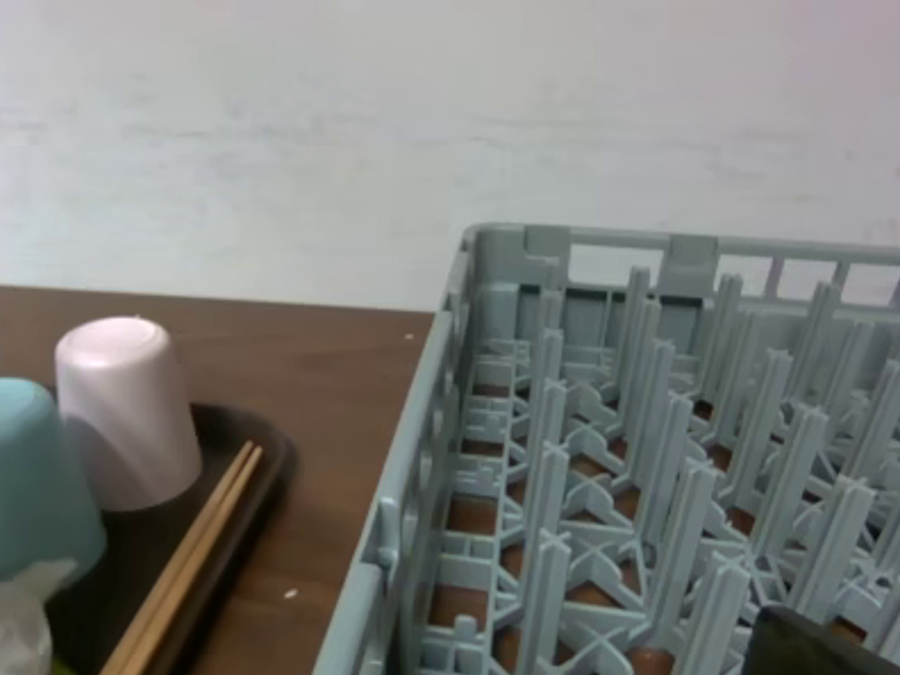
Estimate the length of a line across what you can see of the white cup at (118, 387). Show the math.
Real size ≈ 9.9 cm
Edges: (102, 319), (148, 504)
Size in pixels = √((148 − 102)² + (504 − 319)²) = 191 px
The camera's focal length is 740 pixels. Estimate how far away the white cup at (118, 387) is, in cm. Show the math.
Distance from the camera = focal length × real size ÷ size in pixels = 740 × 9.9 ÷ 191 = 38.4 cm
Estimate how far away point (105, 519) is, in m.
0.377
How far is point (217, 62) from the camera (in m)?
0.555
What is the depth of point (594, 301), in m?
0.523
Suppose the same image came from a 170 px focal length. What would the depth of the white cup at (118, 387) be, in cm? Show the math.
Distance from the camera = focal length × real size ÷ size in pixels = 170 × 9.9 ÷ 191 = 8.8 cm
